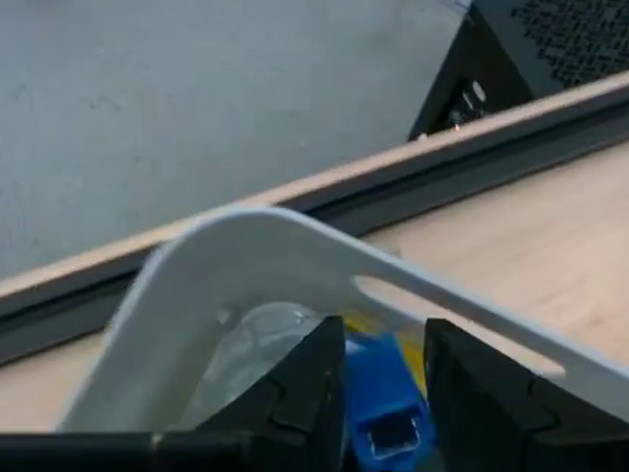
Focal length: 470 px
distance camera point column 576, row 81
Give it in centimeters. Depth: 51.6 cm.
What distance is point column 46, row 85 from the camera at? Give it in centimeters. 115.3 cm.
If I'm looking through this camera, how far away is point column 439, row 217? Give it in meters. I'd say 0.188 m.
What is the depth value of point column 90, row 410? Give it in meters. Estimated at 0.102 m.
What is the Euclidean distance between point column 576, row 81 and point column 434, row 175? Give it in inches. My estimate is 17.6 in.
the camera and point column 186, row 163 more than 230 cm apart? no
